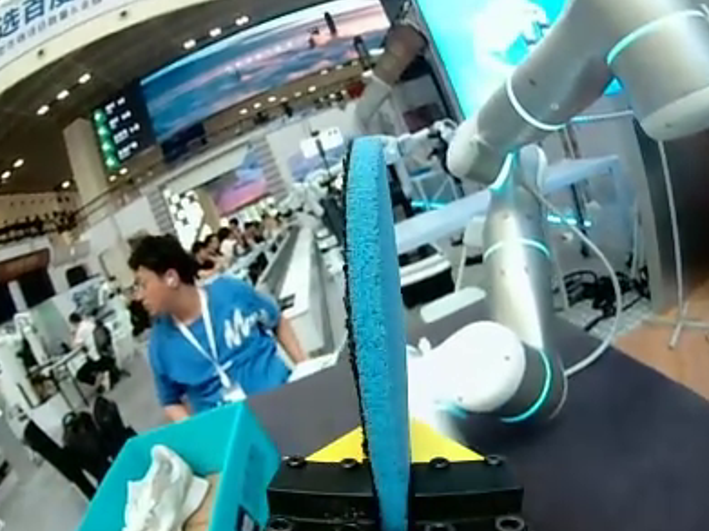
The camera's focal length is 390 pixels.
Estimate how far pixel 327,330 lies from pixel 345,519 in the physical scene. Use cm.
269.3
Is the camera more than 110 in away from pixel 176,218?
yes
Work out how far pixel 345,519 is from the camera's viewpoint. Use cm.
7.1
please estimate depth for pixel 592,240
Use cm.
273.8
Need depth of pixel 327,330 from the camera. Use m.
2.726
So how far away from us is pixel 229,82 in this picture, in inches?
220.9
